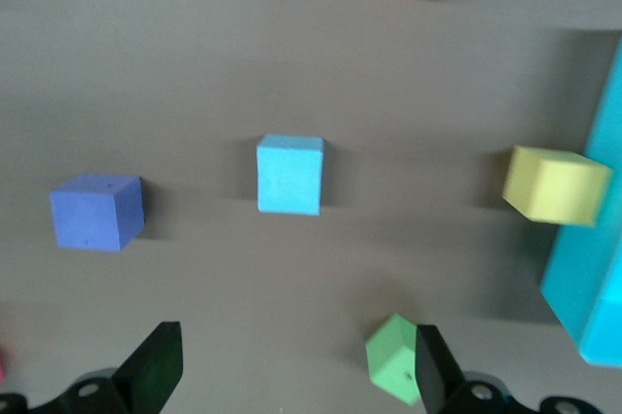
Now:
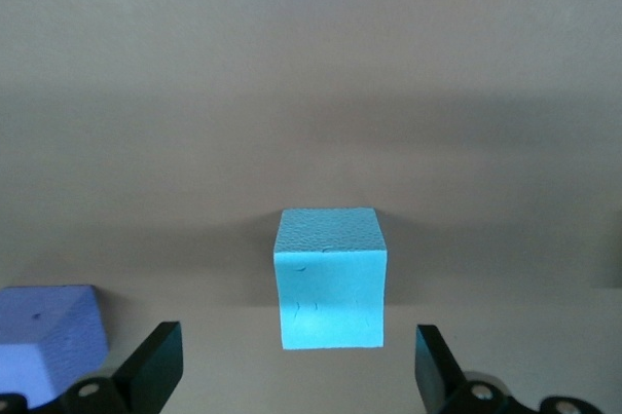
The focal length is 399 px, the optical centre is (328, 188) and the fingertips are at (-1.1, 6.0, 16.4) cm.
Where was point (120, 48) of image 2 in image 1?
[177, 26]
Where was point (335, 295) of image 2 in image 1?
[291, 177]
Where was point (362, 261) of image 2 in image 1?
[307, 157]
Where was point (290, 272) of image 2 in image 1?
[266, 160]
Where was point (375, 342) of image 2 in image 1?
[313, 210]
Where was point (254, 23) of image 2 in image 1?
[257, 18]
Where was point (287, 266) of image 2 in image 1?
[264, 156]
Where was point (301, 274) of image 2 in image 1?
[272, 162]
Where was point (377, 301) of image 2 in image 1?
[315, 183]
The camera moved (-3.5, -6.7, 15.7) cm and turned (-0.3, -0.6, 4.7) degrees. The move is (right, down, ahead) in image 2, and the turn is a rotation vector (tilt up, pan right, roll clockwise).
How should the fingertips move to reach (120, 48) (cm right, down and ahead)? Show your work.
In image 1: (177, 26)
Lens distortion: small
With the camera's turn undone = (177, 26) rotated by (0.3, 0.6, -4.7) degrees = (169, 37)
Shift in x = 169 − 120 = 49 px
Pixels from centre = 169 − 328 = -159 px
Depth = (focal length × move right − pixels from centre × move ahead) / shift = (399 × (-3.5) − (-159) × 15.7) / 49 = (-1396.5 − (-2496.3)) / 49 = 1099.8 / 49 = 22.4 cm
Right of the camera = (x − centre x) × depth / focal length = (120 − 328) × 22.4 / 399 = -11.7 cm
Down from the camera = (y − centre y) × depth / focal length = (48 − 188) × 22.4 / 399 = -7.9 cm
From the fingertips = (right, down, depth) − fingertips = (-11.7, -7.9, 22.4) − (-1.1, 6.0, 16.4) = (-10.6, -13.9, 6.0) cm
Between the fingers? no
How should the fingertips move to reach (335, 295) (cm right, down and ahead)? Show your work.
In image 1: (291, 177)
Lens distortion: small
With the camera's turn undone = (291, 177) rotated by (0.3, 0.6, -4.7) degrees = (294, 178)
Shift in y = 178 − 295 = -117 px
Pixels from centre = 178 − 188 = -10 px
Depth = (focal length × move down − pixels from centre × move ahead) / shift = (399 × (-6.7) − (-10) × 15.7) / (-117) = (-2673.3 − (-157)) / (-117) = -2516.3 / (-117) = 21.5 cm
Right of the camera = (x − centre x) × depth / focal length = (335 − 328) × 21.5 / 399 = 0.4 cm
Down from the camera = (y − centre y) × depth / focal length = (295 − 188) × 21.5 / 399 = 5.8 cm
From the fingertips = (right, down, depth) − fingertips = (0.4, 5.8, 21.5) − (-1.1, 6.0, 16.4) = (1.5, -0.2, 5.1) cm
Between the fingers? no
